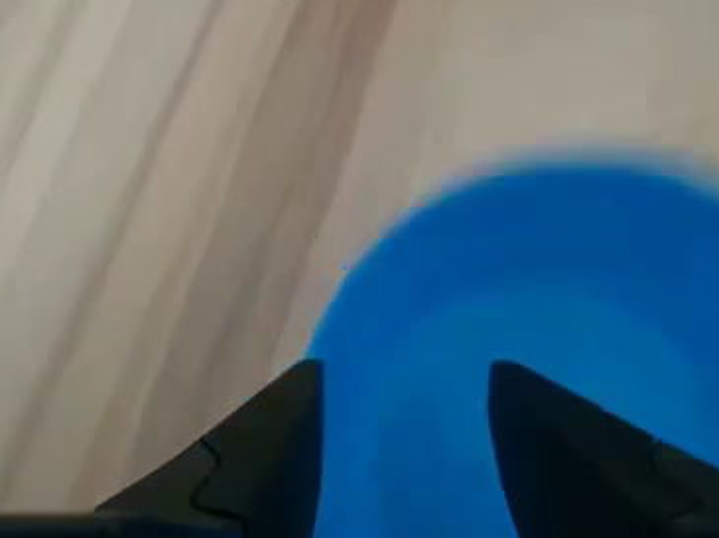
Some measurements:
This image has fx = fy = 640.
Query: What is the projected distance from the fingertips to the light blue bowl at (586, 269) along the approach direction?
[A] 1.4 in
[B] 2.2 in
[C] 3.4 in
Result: [B]
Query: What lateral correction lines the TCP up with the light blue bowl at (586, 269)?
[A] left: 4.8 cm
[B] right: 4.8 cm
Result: [B]
